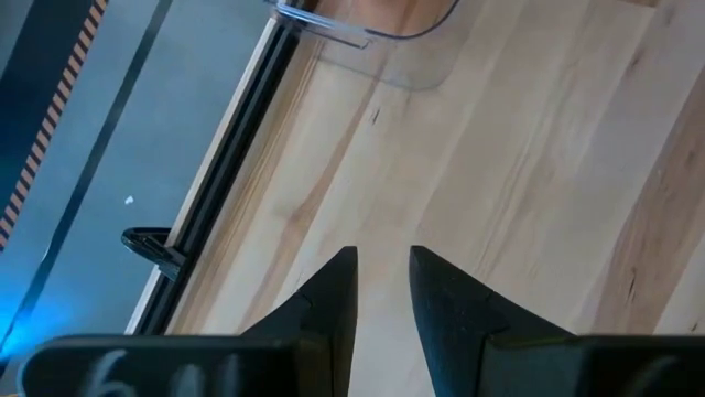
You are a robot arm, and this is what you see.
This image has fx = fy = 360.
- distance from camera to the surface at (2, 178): 164.5 cm
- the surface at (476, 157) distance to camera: 29.7 cm
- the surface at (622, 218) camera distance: 26.1 cm
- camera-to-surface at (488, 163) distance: 29.3 cm
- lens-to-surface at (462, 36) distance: 31.1 cm
